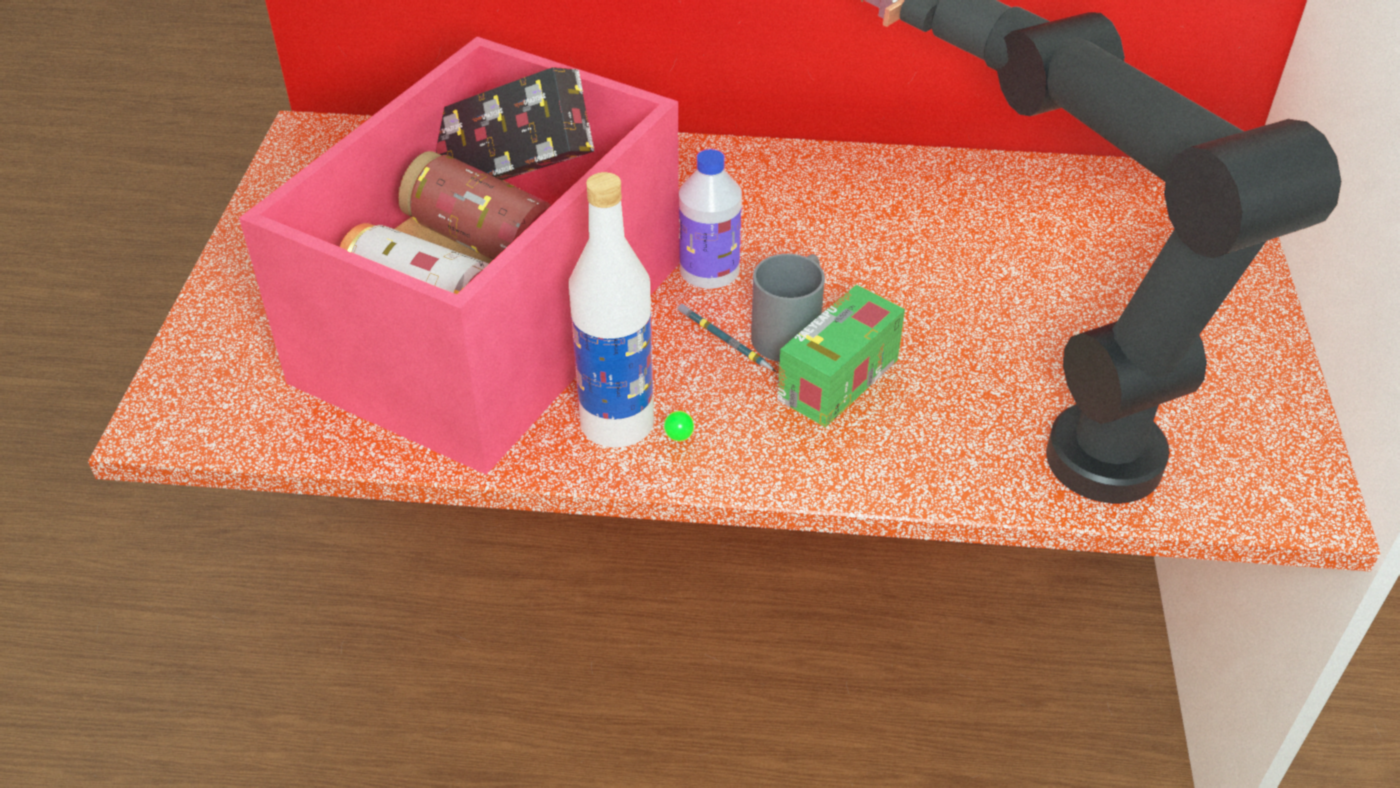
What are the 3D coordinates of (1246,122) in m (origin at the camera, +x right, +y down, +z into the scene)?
(0.702, -0.349, 1.797)

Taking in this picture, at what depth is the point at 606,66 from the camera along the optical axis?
182.6 centimetres

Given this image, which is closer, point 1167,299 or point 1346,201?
point 1167,299

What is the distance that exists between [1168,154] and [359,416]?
32.48 inches

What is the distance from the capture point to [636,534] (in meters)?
2.148

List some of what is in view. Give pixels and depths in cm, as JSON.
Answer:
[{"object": "jar", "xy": [467, 204], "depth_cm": 142.5}, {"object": "bottle", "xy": [611, 326], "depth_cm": 130.2}]

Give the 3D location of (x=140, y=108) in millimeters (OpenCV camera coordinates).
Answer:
(-1190, -607, 2974)

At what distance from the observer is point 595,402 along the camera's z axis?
1.379 metres

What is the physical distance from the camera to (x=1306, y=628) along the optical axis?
1.496 metres

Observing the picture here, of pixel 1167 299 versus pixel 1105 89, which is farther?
pixel 1105 89

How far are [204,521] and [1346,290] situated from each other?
1.634 metres

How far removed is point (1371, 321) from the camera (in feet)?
4.529

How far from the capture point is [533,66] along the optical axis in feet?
5.008

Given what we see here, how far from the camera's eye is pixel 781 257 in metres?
1.498

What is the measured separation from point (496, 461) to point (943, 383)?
0.477m

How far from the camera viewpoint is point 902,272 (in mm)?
1615

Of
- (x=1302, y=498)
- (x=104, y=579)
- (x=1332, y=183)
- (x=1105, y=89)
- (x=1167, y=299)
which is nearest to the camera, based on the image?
(x=1332, y=183)

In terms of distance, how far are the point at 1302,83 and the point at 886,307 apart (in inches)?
23.33
